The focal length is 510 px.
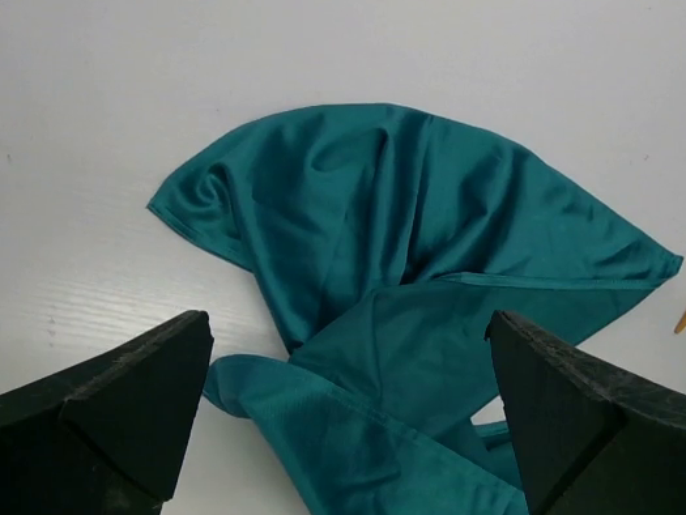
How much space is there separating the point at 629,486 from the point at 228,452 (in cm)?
29.6

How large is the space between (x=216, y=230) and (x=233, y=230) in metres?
0.01

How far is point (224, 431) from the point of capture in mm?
329

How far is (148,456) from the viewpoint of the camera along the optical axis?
11.1 cm

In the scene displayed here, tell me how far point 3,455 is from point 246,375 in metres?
0.22

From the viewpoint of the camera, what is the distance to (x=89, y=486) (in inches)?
3.47

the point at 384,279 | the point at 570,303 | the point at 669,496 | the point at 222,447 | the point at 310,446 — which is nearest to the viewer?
the point at 669,496

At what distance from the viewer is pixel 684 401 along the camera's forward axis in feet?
0.26

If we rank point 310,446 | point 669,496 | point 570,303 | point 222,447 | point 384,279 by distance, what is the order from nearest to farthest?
1. point 669,496
2. point 310,446
3. point 222,447
4. point 384,279
5. point 570,303

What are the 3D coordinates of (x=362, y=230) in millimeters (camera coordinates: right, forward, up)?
(15, 370, 19)

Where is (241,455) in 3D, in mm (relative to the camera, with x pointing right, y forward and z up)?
(-65, 329, -127)

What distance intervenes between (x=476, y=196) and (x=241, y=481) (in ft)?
0.86

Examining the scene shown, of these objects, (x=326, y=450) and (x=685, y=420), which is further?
(x=326, y=450)

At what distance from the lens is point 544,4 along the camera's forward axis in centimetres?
45.3

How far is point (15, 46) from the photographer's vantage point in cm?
34.8

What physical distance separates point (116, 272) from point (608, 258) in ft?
1.23

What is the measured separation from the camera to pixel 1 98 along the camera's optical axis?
339mm

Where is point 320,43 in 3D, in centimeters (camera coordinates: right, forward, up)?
(-1.7, 39.6, 16.5)

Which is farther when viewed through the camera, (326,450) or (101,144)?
(101,144)

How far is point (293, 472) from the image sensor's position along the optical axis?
0.29 metres

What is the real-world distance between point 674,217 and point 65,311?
0.49 m

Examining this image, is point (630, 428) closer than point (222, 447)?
Yes

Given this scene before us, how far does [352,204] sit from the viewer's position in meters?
0.37
